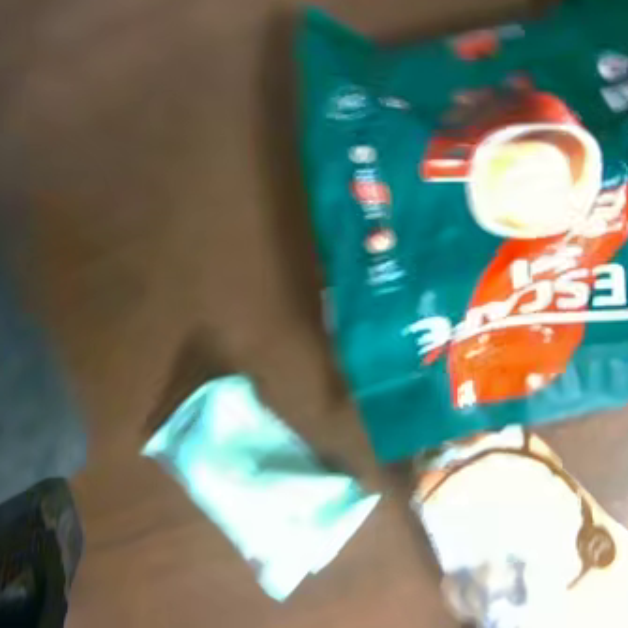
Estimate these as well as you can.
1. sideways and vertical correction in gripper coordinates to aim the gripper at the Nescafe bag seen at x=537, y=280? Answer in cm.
right by 6.9 cm, down by 4.0 cm
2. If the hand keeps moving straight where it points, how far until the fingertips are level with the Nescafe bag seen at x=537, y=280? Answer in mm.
approx. 180 mm
